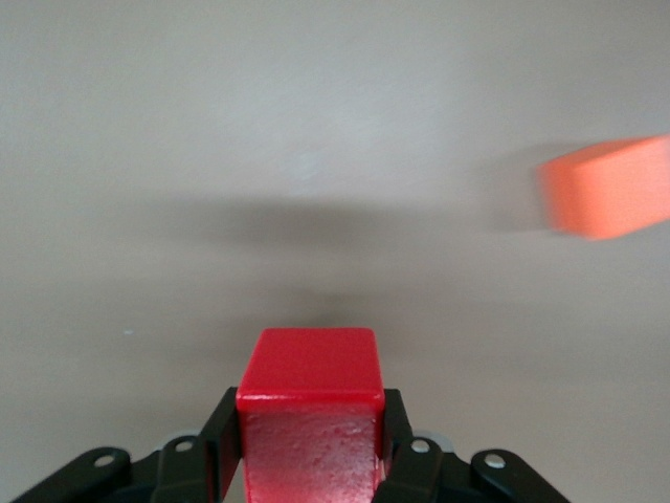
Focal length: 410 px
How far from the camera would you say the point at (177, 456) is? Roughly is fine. 4 in
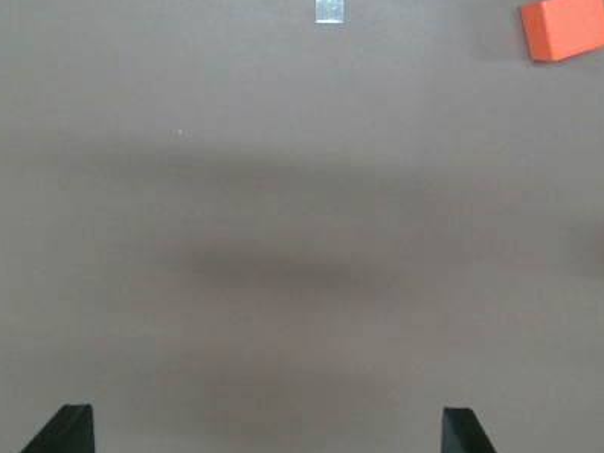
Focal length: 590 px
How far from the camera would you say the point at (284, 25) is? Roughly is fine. 20 in
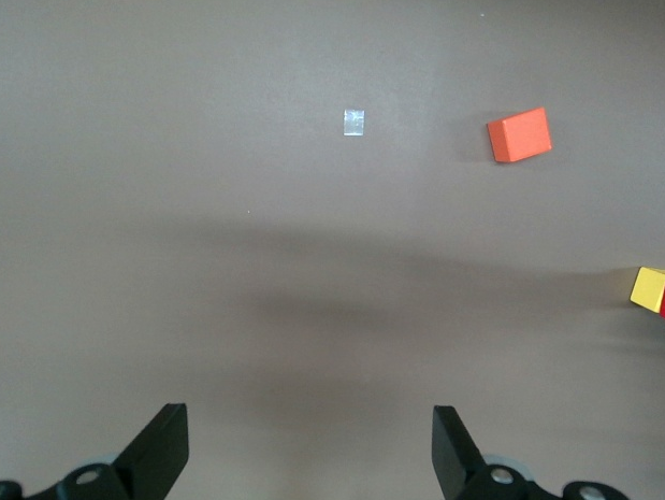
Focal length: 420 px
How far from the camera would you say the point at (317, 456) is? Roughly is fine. 24 in
